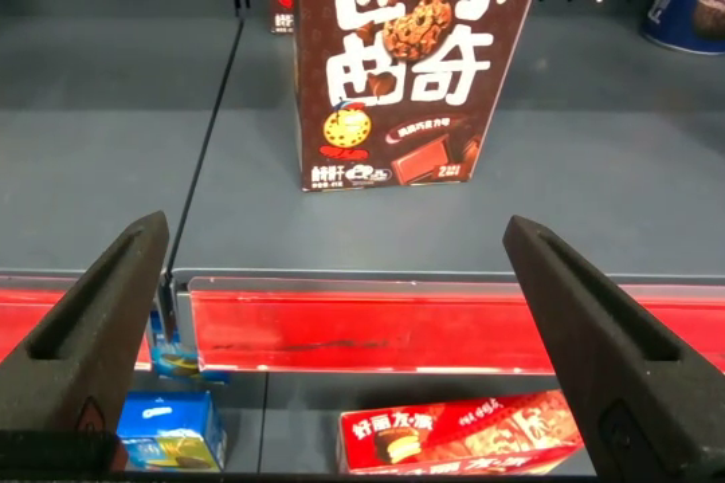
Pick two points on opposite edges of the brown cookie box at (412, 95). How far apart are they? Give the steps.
True span ≈ 9.2 cm
Endpoints: (297, 95), (498, 95)
Span in the image = 498 − 297 = 201 px
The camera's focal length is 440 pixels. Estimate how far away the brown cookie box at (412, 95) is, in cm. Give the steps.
Distance = focal length × true span / span in the image = 440 × 9.2 / 201 = 20.1 cm
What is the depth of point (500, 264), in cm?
20.1
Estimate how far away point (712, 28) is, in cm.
32.3
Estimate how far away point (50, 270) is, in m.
0.204
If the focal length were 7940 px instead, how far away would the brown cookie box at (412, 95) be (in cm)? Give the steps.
Distance = focal length × true span / span in the image = 7940 × 9.2 / 201 = 363.4 cm
